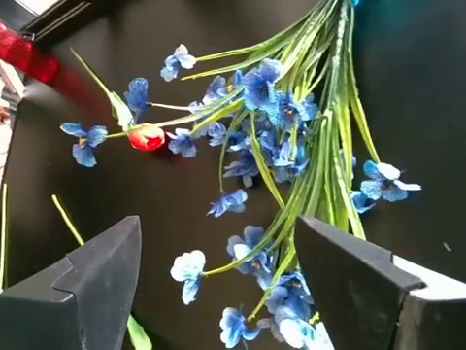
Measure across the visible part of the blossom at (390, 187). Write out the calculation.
Real span ≈ 2.5 cm
Endpoints: (388, 200), (394, 166)
Span in pixels = √((394 - 388)² + (200 - 166)²) = 35 px
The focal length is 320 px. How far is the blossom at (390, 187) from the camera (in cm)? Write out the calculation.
Depth = focal length × real span / span in pixels = 320 × 2.5 / 35 = 22.9 cm
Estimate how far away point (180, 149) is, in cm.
35.1
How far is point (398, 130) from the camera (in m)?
0.24
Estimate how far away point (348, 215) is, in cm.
22.5
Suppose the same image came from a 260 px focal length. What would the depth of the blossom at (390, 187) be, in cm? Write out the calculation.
Depth = focal length × real span / span in pixels = 260 × 2.5 / 35 = 18.6 cm
